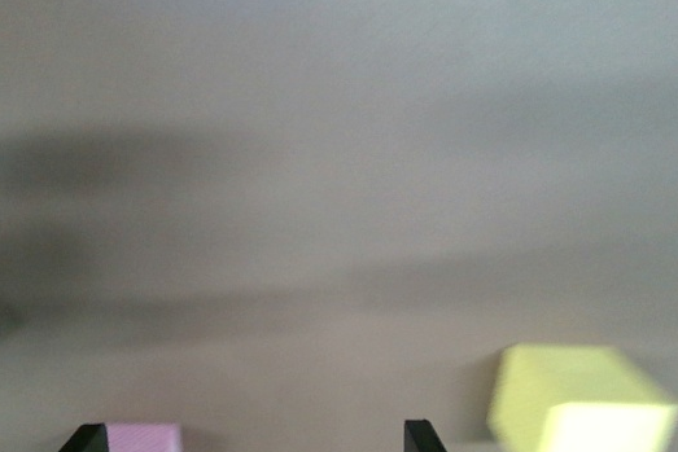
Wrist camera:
Quick one, camera's view: which side of the yellow cube seen at (581, 421) is farther from the gripper, right or left?
=> right
Which side of the photo is the yellow cube seen at (581, 421) not on, right or left?
=> left
